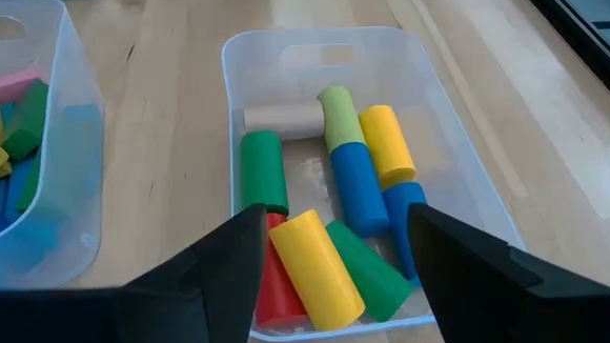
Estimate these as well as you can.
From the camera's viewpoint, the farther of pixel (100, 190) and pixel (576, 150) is pixel (576, 150).
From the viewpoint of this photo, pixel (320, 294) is 6.9 inches away.
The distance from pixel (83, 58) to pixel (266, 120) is 6.1 inches.
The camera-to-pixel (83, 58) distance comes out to 10.5 inches.
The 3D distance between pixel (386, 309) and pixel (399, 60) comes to 7.0 inches.
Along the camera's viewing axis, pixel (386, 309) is 7.5 inches out.
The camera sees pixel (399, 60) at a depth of 10.3 inches.
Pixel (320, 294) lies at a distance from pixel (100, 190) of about 7.2 inches.
